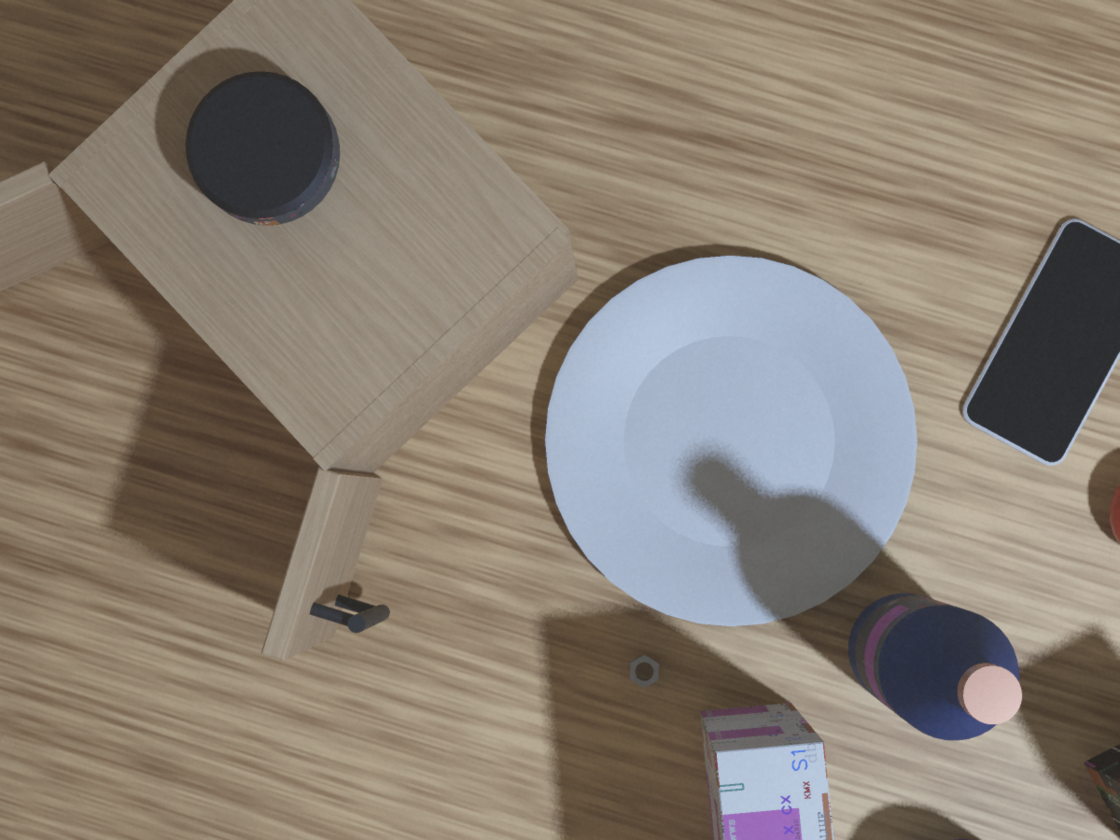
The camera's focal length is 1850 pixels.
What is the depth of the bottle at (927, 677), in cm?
106.3
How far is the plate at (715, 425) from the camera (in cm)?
124.3
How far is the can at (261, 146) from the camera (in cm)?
104.4
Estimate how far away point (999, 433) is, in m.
1.251
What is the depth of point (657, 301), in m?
1.255
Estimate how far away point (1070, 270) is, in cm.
125.4
